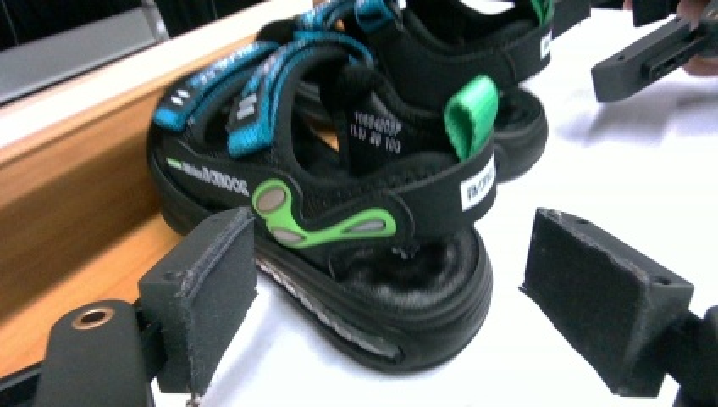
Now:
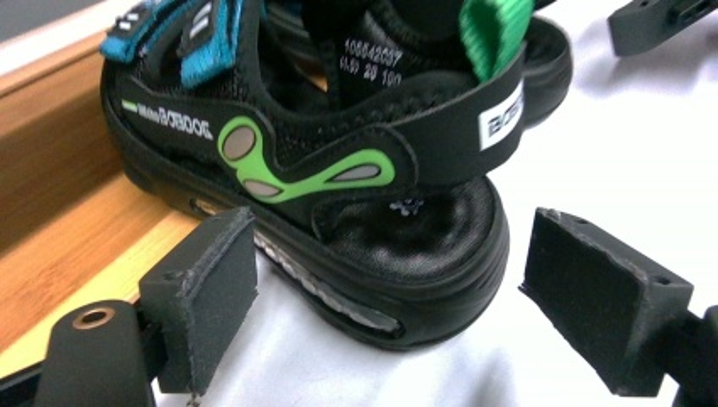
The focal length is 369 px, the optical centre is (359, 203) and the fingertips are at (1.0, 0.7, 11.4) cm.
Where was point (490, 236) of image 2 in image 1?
[474, 276]
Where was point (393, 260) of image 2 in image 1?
[395, 295]
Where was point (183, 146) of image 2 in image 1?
[221, 199]
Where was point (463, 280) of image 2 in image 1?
[453, 312]
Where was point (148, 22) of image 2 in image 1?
[196, 99]
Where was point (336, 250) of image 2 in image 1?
[347, 286]
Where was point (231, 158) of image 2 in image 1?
[263, 211]
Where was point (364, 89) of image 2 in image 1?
[370, 151]
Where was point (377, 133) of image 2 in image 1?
[383, 197]
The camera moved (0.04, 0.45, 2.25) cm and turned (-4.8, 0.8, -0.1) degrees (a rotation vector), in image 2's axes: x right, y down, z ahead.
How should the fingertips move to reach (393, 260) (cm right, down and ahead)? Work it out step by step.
Same point in image 1: (395, 295)
Lens distortion: small
With the camera's turn undone = (395, 295) rotated by (4.8, -0.8, 0.1) degrees = (389, 263)
Shift in x = 389 - 393 = -4 px, too small to triangulate
Depth: about 10.4 cm
Right of the camera = (x - centre x) * depth / focal length = (393 - 359) * 10.4 / 369 = 1.0 cm
Down from the camera = (y - centre y) * depth / focal length = (260 - 203) * 10.4 / 369 = 1.6 cm
From the fingertips = (right, down, depth) - fingertips = (1.0, 1.6, 10.4) - (1.0, 0.7, 11.4) = (0.0, 0.9, -1.0) cm
Between the fingers? yes
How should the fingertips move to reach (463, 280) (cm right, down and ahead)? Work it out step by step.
Same point in image 1: (453, 312)
Lens distortion: small
With the camera's turn undone = (453, 312) rotated by (4.8, -0.8, 0.1) degrees = (445, 279)
Shift in x = 445 - 463 = -18 px
Pixels from centre = 445 - 359 = 86 px
Depth = (focal length * move right - pixels from centre * move ahead) / shift = (369 * 0.04 - 86 * 2.25) / (-18) = (14.76 - 193.5) / (-18) = -178.74 / (-18) = 9.9 cm
Right of the camera = (x - centre x) * depth / focal length = (463 - 359) * 9.9 / 369 = 2.8 cm
Down from the camera = (y - centre y) * depth / focal length = (280 - 203) * 9.9 / 369 = 2.1 cm
From the fingertips = (right, down, depth) - fingertips = (2.8, 2.1, 9.9) - (1.0, 0.7, 11.4) = (1.8, 1.4, -1.5) cm
Between the fingers? yes
